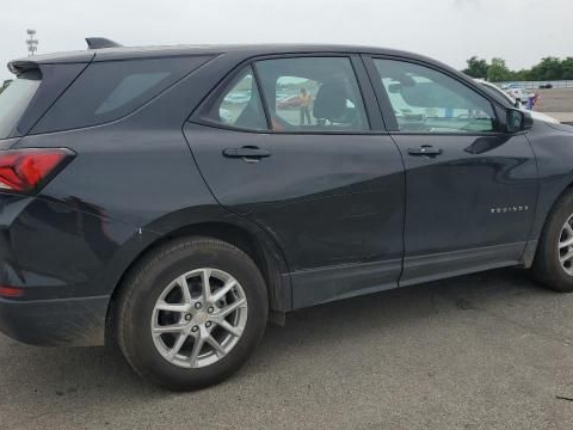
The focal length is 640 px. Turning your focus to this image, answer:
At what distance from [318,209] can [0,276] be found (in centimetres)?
155

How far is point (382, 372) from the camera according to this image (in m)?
3.40

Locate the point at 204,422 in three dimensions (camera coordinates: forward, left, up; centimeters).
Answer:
(294, 37, -95)

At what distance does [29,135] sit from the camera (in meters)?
2.86

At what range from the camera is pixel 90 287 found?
9.50 feet

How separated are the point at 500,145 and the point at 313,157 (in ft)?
4.73

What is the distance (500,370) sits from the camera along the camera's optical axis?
3.37 metres

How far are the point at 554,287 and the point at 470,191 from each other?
1.18m

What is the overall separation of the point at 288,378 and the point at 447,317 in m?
1.33

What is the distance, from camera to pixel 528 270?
4965mm

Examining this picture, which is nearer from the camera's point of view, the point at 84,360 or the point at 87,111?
the point at 87,111

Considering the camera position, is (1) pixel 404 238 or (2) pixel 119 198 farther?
(1) pixel 404 238

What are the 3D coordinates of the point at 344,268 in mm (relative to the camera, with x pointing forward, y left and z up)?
(3542, -322, -295)

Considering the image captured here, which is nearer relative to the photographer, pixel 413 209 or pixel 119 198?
pixel 119 198

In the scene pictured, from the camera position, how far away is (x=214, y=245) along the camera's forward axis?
3125 mm

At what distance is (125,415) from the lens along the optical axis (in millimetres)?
3014

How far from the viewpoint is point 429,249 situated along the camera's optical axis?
12.5ft

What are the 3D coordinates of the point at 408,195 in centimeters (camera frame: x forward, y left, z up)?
(365, -70, 11)

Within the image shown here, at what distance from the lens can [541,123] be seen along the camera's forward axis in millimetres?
4408

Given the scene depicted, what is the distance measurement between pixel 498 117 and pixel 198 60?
6.73 ft

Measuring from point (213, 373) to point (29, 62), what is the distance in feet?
5.89
